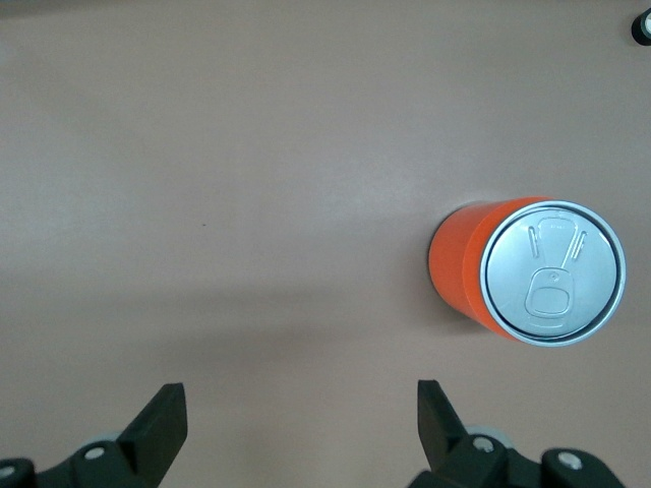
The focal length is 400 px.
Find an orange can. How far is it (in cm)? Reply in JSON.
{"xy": [532, 266], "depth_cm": 43.8}
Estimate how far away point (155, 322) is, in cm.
65.6
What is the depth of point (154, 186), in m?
0.64
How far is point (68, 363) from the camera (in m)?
0.66
